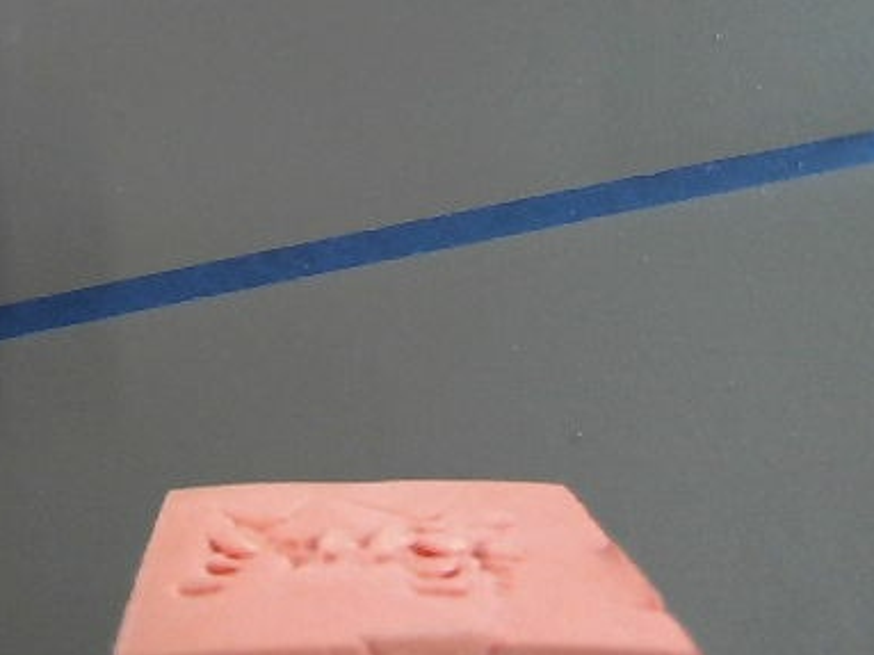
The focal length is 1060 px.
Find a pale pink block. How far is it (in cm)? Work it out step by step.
Position in the image: (391, 603)
Edges: (128, 604), (662, 604)
Span in the image = 662 - 128 = 534 px
Physical span ~ 6.1 cm
Distance = focal length * physical span / span in the image = 1060 * 6.1 / 534 = 12.1 cm
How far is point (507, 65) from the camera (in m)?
0.31
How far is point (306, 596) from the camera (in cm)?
12.0
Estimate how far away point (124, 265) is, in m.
0.30
